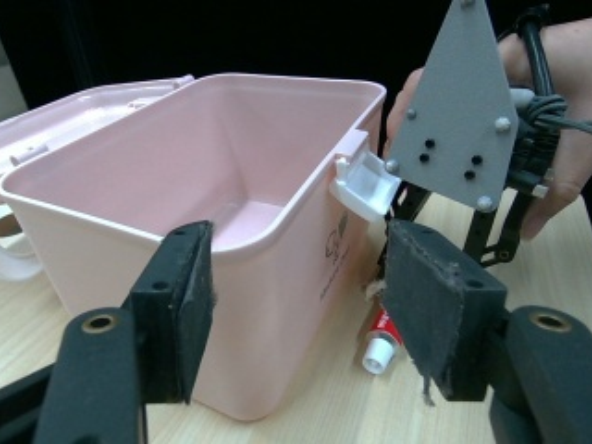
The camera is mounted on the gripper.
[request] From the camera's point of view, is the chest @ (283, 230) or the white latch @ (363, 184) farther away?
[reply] I'd go with the white latch.
